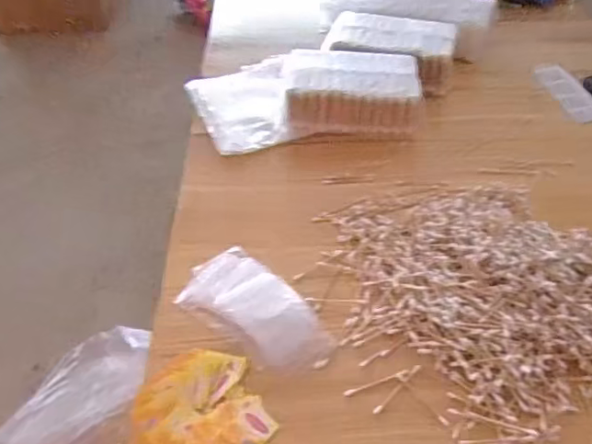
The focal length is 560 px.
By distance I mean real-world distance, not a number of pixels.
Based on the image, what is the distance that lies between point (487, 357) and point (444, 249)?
0.140m

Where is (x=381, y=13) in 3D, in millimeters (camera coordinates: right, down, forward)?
(143, -348, 921)

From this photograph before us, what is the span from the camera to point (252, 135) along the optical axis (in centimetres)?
80.6

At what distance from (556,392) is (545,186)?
0.295m

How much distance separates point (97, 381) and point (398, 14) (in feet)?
2.576

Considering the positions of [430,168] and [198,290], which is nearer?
[198,290]

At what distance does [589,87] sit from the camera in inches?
32.47

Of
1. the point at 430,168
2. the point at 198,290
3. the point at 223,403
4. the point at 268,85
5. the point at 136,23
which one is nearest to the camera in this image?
the point at 223,403

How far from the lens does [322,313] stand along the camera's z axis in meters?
0.617

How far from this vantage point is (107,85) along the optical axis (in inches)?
79.44

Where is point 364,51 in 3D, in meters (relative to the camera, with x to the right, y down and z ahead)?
(0.104, -0.260, 0.843)

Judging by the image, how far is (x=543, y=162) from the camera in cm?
73.9

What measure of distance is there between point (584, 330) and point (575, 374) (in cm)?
5.0

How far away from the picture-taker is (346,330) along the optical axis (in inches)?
23.73

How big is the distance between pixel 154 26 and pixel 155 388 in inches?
67.81

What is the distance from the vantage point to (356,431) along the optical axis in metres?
0.533

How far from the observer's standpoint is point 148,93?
80.68 inches

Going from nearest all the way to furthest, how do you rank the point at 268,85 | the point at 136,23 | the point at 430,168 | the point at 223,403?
the point at 223,403, the point at 430,168, the point at 268,85, the point at 136,23

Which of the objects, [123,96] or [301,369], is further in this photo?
[123,96]

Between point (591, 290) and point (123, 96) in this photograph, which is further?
point (123, 96)

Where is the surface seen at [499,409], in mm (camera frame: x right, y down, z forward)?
(194, 179, 522)

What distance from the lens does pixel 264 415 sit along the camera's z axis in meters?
0.552

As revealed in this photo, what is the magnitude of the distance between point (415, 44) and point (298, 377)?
0.535 meters
